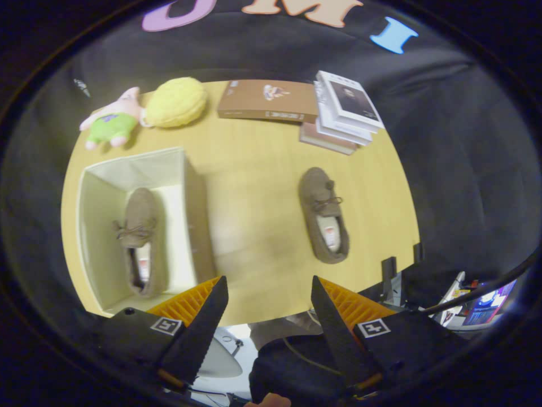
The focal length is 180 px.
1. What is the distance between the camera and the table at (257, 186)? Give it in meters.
0.410 m.
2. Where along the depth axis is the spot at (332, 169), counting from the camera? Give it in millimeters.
462 mm.
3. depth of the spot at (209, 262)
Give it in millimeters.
315 mm.
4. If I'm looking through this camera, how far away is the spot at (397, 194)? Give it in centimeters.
49.1 cm.
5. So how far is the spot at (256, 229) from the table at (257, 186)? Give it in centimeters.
10.9 cm.
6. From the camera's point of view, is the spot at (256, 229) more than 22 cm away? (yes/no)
Yes.
